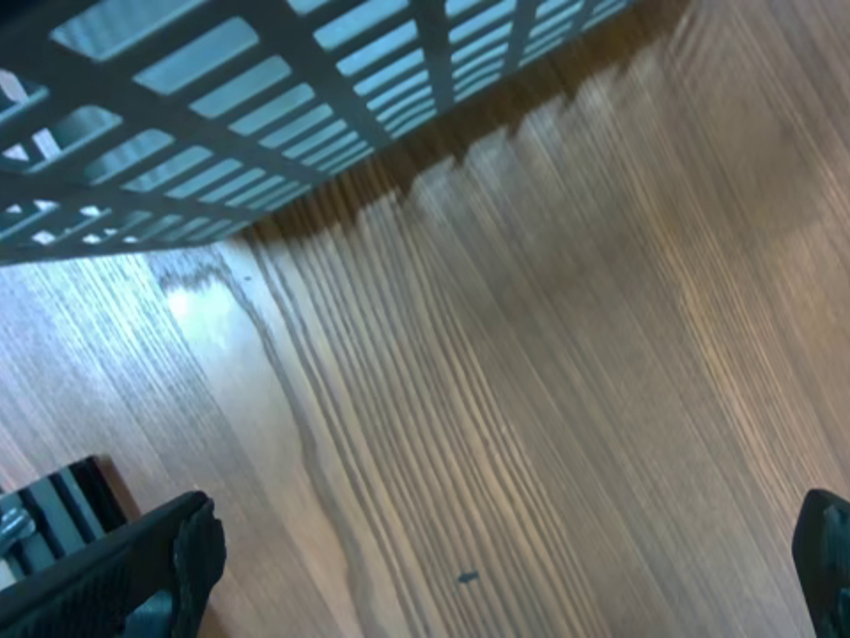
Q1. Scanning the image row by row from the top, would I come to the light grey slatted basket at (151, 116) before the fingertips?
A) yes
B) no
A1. A

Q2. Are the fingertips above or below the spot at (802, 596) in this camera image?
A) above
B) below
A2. A

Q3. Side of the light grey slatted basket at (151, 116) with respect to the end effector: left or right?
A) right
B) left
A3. B

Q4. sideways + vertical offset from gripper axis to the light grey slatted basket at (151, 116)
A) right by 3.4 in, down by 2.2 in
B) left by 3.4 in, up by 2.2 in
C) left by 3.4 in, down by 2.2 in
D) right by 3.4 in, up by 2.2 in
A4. B

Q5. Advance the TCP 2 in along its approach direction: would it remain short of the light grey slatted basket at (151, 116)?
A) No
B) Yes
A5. B

